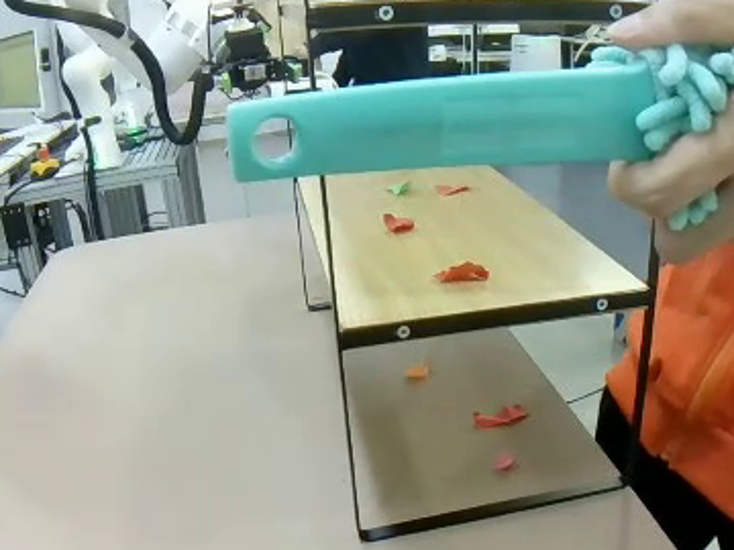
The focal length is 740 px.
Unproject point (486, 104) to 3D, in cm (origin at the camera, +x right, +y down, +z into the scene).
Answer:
(4.0, -5.9, 24.8)

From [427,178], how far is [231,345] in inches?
10.64

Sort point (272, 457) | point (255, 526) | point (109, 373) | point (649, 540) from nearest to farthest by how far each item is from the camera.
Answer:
point (649, 540) → point (255, 526) → point (272, 457) → point (109, 373)

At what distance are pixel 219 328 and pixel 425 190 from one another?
292 mm

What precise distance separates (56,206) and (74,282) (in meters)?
1.971

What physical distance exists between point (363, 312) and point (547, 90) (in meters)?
0.223

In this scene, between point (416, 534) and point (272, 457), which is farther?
point (272, 457)

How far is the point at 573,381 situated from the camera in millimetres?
2336

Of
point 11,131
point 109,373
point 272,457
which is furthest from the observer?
point 11,131

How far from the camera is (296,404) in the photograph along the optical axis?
656 millimetres

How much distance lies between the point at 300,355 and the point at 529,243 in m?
0.298

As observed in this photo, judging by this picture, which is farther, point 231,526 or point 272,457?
point 272,457

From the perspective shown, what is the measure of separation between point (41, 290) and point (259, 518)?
0.641 m

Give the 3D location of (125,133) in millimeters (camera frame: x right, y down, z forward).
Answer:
(-943, -565, 2746)

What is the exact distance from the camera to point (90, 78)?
227.7cm

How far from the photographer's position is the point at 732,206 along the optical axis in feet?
0.787

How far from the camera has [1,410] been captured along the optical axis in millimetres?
689

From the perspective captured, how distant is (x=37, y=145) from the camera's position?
8.846 ft

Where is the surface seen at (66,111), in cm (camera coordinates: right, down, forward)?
(-154.1, -86.5, 351.3)

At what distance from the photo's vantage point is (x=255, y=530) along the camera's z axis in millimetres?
501

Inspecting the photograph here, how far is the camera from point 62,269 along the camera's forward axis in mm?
1066

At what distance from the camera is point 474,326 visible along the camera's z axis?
1.425 ft

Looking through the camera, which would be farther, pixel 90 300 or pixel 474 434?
pixel 90 300
